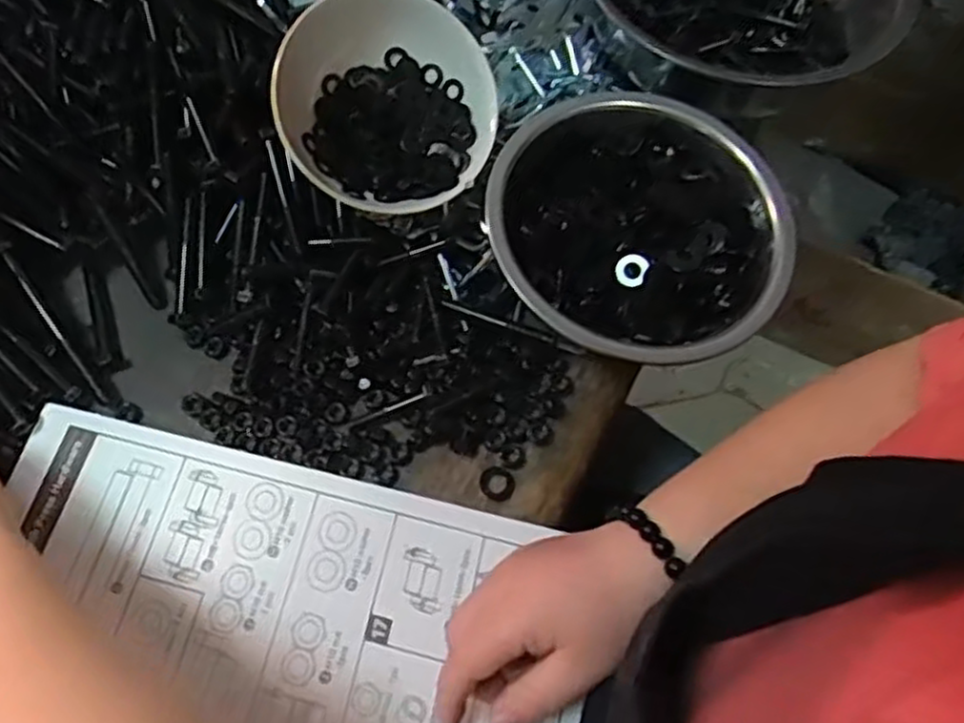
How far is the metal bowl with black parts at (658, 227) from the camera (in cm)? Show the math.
Edge pixels: (482, 227), (796, 227)
Real span ≈ 18.7 cm
Apparent span = 796 - 482 = 314 px
Focal length ≈ 760 px
Depth = focal length * real span / apparent span = 760 * 18.7 / 314 = 45.3 cm
